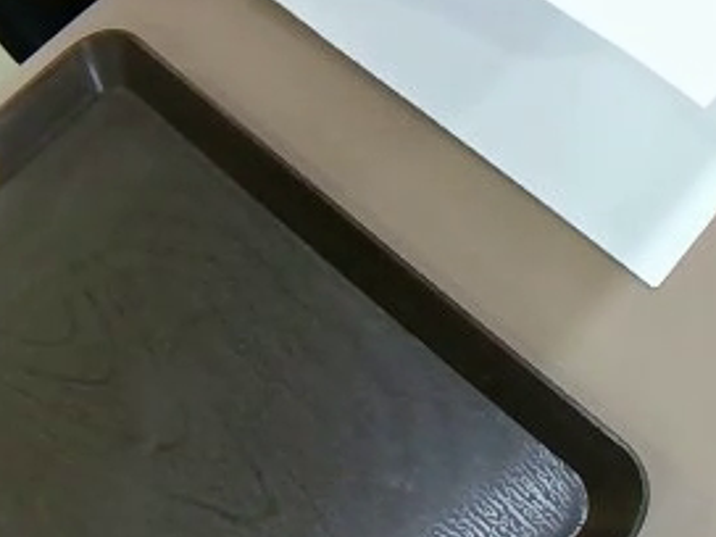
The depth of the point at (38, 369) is 0.47 m.
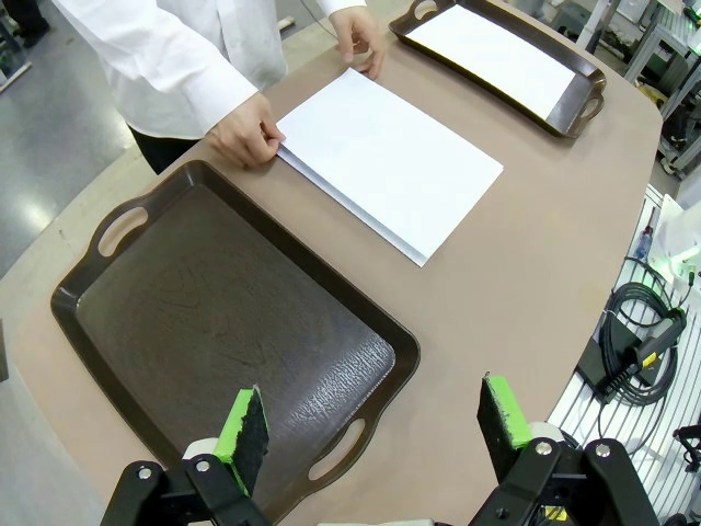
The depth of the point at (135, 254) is 0.46 m.
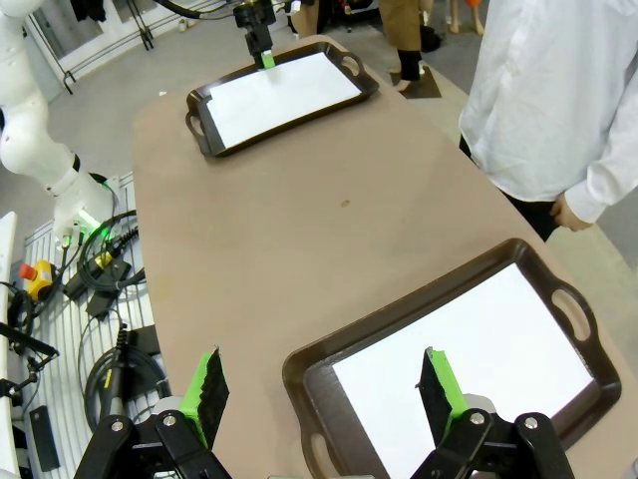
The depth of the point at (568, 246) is 1.39 m.
